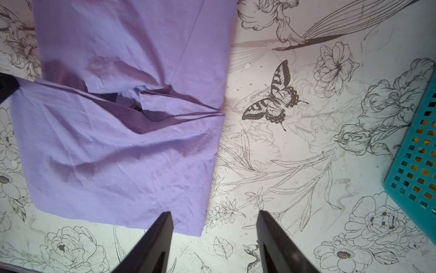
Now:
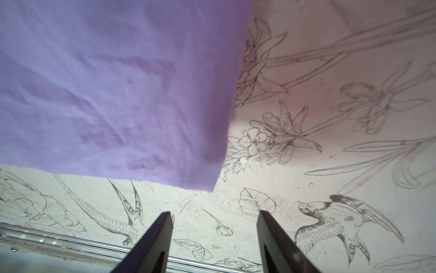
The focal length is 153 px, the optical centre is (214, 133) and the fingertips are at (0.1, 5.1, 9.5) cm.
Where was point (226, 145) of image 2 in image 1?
[206, 213]
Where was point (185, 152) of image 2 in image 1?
[190, 217]
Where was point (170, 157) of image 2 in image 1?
[184, 219]
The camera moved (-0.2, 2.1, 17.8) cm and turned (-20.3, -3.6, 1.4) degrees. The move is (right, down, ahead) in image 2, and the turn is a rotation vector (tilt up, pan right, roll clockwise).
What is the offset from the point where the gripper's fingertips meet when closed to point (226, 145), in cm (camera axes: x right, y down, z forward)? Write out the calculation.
Match in image 1: (206, 213)
Lens distortion: small
Corrected for the turn = (206, 213) rotated by (20.3, 3.6, -1.4) degrees = (217, 153)
Disparity in x = 217 - 226 = -9 px, too small to triangulate
Depth by eye ≈ 11.2 cm
Right of the camera = (x - centre x) × depth / focal length = (226 - 214) × 11.2 / 153 = 0.9 cm
Down from the camera = (y - centre y) × depth / focal length = (145 - 133) × 11.2 / 153 = 0.9 cm
From the fingertips = (right, down, depth) - fingertips = (0.9, 0.9, 11.2) - (0.1, 5.1, 9.5) = (0.8, -4.2, 1.7) cm
If I closed now, would that point be between the fingertips? no
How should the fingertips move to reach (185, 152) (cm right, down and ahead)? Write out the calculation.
Match in image 1: (190, 217)
Lens distortion: small, but non-square pixels can throw off triangulation
Depth by eye ≈ 11.3 cm
Right of the camera = (x - centre x) × depth / focal length = (185 - 214) × 11.3 / 153 = -2.1 cm
Down from the camera = (y - centre y) × depth / focal length = (152 - 133) × 11.3 / 153 = 1.4 cm
From the fingertips = (right, down, depth) - fingertips = (-2.1, 1.4, 11.3) - (0.1, 5.1, 9.5) = (-2.2, -3.7, 1.8) cm
If I closed now, would that point be between the fingertips? no
